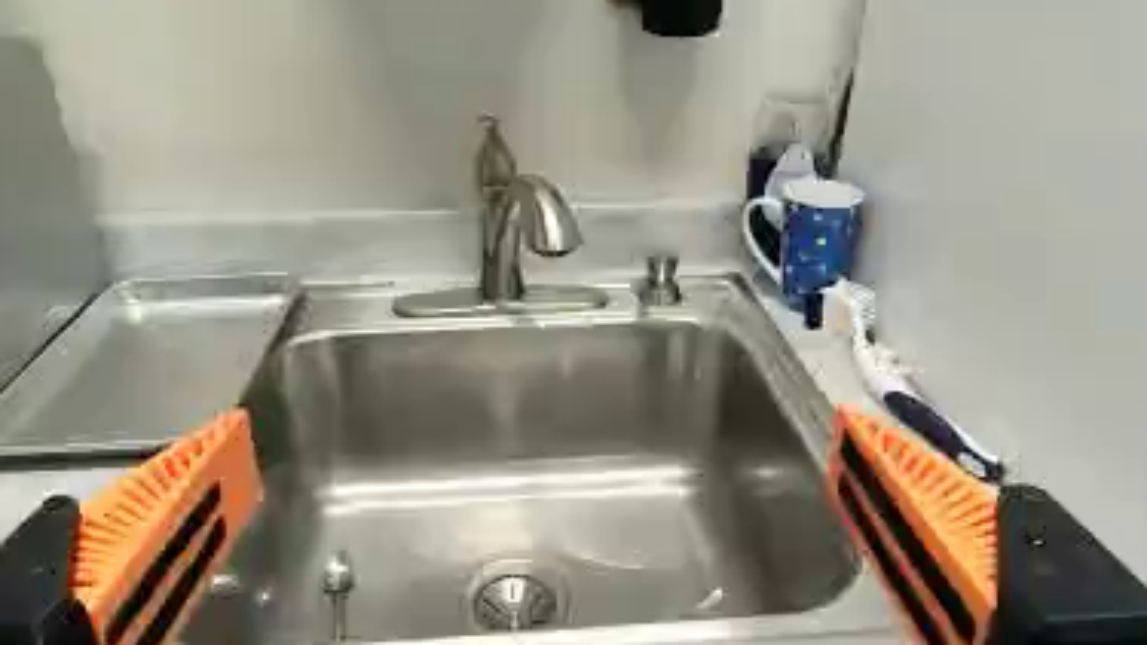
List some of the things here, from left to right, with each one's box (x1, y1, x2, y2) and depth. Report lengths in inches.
1. silver faucet: [395, 116, 609, 318], 29.8 in
2. blue mug: [740, 177, 866, 312], 31.7 in

